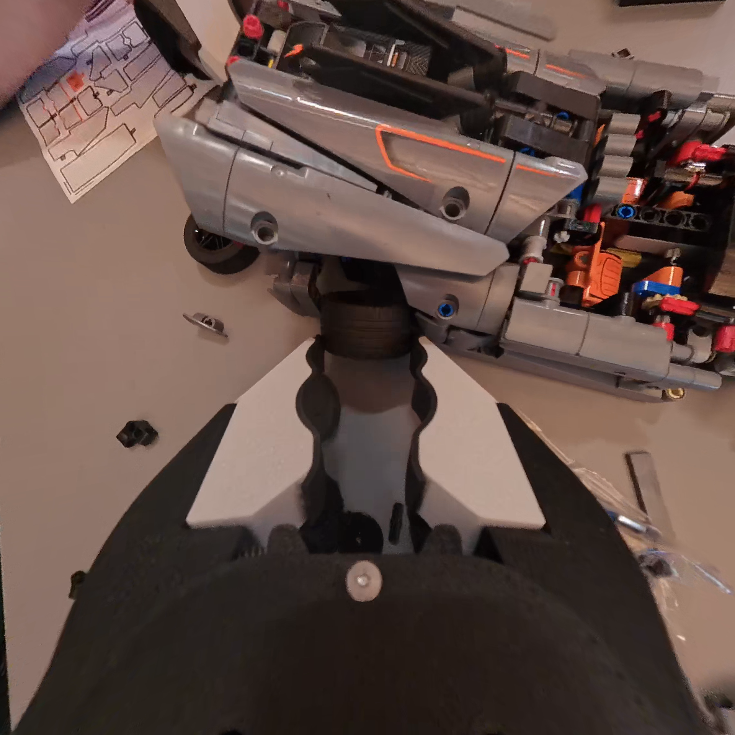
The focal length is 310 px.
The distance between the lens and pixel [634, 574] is two inches.
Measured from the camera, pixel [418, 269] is four inches away.
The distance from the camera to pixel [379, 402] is six inches.
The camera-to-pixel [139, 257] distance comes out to eight inches.
